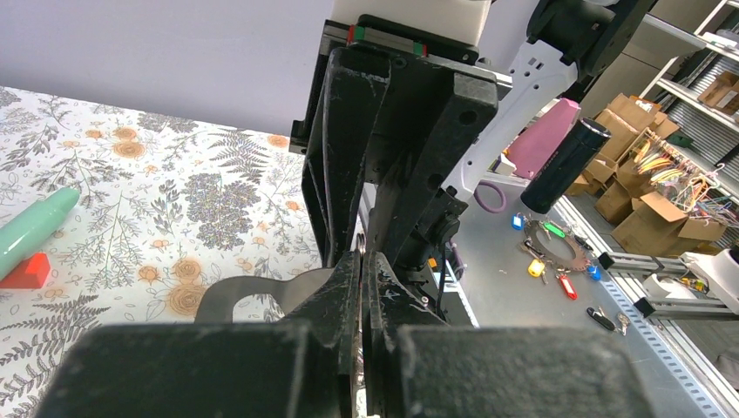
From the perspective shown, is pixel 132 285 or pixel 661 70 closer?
pixel 132 285

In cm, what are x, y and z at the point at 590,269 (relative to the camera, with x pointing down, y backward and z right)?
(11.0, -72.4, 42.7)

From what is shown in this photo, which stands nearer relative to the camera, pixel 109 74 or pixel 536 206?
pixel 109 74

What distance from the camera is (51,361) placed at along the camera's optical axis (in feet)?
1.056

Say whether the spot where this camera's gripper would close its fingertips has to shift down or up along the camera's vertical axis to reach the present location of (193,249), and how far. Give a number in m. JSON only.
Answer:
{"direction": "down", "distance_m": 0.026}

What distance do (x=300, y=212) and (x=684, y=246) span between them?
3121 mm

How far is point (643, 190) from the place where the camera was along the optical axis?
9.424ft

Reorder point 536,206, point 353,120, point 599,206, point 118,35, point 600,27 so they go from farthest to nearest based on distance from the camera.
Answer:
point 599,206 > point 536,206 > point 118,35 > point 600,27 > point 353,120

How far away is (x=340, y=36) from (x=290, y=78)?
1.884ft

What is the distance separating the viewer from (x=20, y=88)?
1.898 feet

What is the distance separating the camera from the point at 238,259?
0.469 m

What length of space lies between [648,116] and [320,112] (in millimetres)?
3953

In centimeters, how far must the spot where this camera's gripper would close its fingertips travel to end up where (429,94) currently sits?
7.2

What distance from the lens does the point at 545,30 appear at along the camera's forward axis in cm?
41.0

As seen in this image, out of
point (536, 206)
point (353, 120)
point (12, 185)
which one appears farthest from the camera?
point (536, 206)

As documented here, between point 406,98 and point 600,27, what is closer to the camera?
point 406,98

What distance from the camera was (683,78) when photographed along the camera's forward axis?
12.132ft

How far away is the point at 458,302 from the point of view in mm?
539

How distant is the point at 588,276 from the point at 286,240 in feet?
1.884

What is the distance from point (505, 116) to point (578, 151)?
0.399 m

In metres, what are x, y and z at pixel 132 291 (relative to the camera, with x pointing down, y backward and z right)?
(0.083, -0.391, -0.251)

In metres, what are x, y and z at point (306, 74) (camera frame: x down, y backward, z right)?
(-0.249, -0.673, -0.117)

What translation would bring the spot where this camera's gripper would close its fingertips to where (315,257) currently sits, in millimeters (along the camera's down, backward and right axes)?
(42, -366, -74)

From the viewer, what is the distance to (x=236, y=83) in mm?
653

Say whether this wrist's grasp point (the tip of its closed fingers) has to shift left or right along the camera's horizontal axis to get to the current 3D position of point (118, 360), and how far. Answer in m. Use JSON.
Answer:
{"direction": "left", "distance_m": 0.019}

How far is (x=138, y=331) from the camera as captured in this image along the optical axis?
0.108ft

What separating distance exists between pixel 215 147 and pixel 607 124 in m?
3.758
